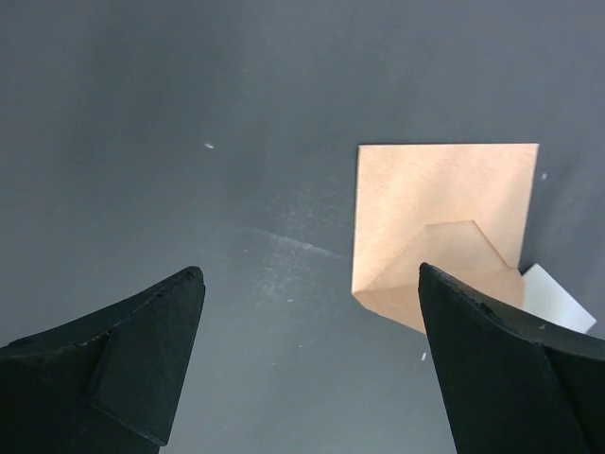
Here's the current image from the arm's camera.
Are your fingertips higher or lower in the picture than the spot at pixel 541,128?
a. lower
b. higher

a. lower

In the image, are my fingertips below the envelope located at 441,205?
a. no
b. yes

b. yes

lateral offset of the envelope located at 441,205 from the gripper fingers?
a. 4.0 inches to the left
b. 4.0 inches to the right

b. 4.0 inches to the right

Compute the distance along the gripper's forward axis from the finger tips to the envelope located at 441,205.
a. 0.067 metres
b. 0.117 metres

b. 0.117 metres

